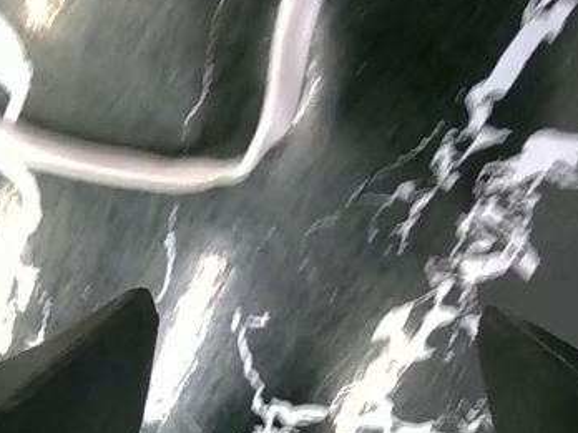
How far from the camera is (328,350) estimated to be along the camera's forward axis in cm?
19.9

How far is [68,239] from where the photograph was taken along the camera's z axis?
0.628ft

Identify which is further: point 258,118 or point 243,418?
point 243,418

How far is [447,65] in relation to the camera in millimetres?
144

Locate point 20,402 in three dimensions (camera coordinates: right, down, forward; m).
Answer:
(-0.036, 0.025, 0.088)

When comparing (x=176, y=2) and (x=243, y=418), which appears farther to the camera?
(x=243, y=418)

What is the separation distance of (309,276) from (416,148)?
0.050 metres

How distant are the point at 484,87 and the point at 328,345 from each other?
92mm

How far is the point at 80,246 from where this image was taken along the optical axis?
0.192 m

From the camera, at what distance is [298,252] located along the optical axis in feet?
0.591

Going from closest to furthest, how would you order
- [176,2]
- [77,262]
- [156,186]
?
[176,2] → [156,186] → [77,262]

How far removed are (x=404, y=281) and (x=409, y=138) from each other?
4.4 cm

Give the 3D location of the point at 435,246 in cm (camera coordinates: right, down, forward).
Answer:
(3.9, 0.8, 17.1)

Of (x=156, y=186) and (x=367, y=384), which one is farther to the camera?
(x=367, y=384)

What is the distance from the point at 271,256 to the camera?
0.598ft

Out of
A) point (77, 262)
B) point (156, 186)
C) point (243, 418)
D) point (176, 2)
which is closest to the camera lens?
point (176, 2)

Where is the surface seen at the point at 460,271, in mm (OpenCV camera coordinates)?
(47, 15, 175)

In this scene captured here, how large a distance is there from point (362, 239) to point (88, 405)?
0.287ft

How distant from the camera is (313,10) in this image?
14.3cm

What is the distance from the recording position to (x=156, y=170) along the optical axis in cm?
17.0

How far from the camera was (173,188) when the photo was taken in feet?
0.571

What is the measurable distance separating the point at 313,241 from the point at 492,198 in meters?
0.049
